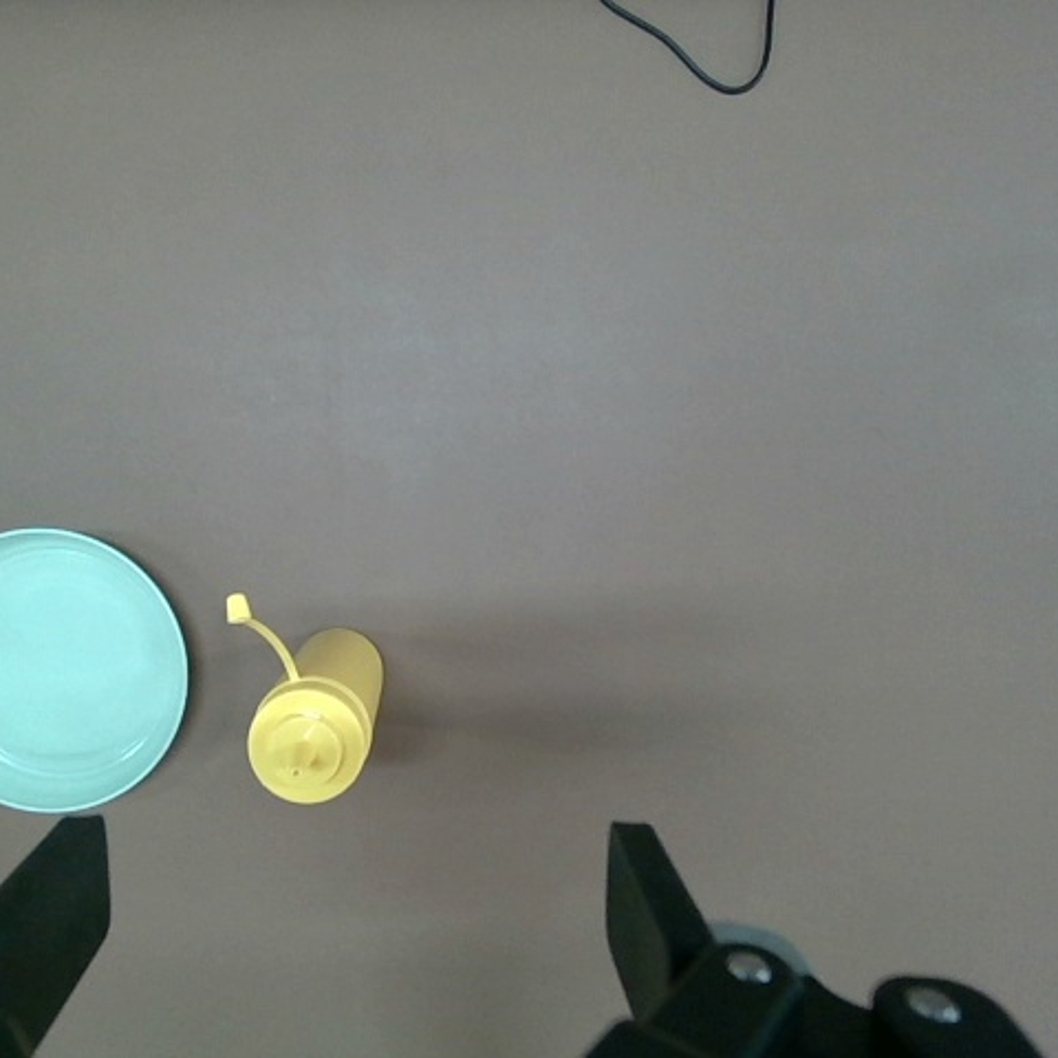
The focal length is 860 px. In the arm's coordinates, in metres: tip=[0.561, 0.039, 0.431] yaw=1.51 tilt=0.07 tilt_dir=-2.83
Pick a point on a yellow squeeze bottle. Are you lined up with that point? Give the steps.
Yellow squeeze bottle: pixel (311, 728)
Spot straight below the gripper: (418, 588)
Gap right in the image ≈ -0.051 m
Gap up in the image ≈ -0.051 m
Image right, in the arm's axes = (cos(yaw), sin(yaw)) = (cos(1.51), sin(1.51)) = (0.061, 0.998)
Image up, in the arm's axes = (-sin(yaw), cos(yaw)) = (-0.998, 0.061)
Move = gap right × image right + gap up × image up = -0.051 × (0.061, 0.998) + (-0.051) × (-0.998, 0.061) = (0.048, -0.054) m
Target = tip + move = (0.561, 0.039) + (0.048, -0.054) = (0.609, -0.015) m
Distance to move = √(0.048² + (-0.054)²) = 0.072 m
Lined up (within 0.02 m)? 0.072 ≥ 0.02, so no
